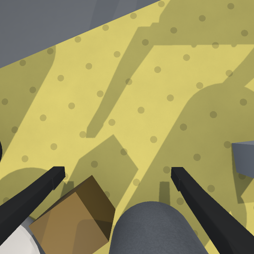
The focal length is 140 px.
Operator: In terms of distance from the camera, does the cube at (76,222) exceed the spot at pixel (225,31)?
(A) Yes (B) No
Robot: B
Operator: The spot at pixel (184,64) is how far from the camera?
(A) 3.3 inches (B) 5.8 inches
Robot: B
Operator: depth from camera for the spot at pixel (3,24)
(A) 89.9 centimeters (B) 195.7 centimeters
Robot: A
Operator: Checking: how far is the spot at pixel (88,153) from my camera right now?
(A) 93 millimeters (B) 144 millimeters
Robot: B
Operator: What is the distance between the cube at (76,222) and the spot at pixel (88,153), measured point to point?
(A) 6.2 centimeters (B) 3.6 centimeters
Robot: A
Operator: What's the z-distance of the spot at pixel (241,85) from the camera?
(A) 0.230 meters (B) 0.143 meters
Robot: B
